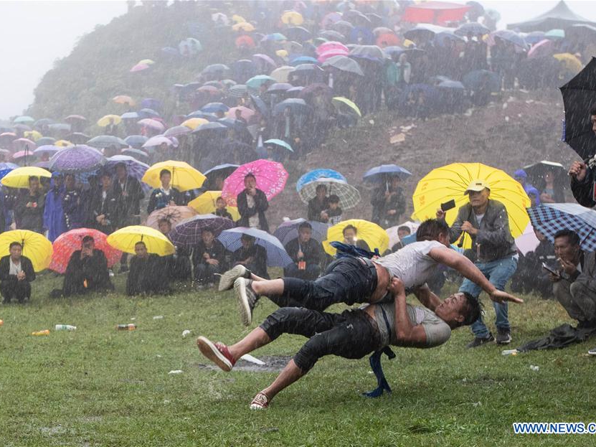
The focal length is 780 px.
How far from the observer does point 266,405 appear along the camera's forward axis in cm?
636

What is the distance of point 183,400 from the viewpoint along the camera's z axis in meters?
6.88

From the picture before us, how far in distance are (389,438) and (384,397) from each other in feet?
5.28

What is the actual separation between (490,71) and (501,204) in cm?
1811

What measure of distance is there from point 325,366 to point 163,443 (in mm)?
3812

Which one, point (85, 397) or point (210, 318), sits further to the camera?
point (210, 318)

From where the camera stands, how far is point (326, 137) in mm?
24744

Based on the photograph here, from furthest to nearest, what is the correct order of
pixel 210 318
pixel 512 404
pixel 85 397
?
pixel 210 318 → pixel 85 397 → pixel 512 404

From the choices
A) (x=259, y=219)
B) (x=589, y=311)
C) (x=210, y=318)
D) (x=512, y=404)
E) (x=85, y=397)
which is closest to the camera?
(x=512, y=404)

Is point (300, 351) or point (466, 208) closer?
point (300, 351)

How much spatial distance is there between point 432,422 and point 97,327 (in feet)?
26.1

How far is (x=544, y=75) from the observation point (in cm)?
2757

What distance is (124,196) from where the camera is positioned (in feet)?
55.2

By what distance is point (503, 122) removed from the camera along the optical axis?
2550 cm

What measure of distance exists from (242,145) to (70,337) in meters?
11.4

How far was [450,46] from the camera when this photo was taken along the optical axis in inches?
1048

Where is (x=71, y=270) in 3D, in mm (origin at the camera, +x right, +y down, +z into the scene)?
(-4296, 884, 14850)

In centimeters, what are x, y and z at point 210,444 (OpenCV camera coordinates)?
(-57, 143, 508)

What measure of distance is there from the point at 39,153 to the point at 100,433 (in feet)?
58.4

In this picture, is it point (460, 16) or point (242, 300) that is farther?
point (460, 16)

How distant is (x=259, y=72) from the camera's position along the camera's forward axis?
31.4 metres

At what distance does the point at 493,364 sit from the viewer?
8.17 meters

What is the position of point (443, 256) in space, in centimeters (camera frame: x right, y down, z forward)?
(122, 28, 655)
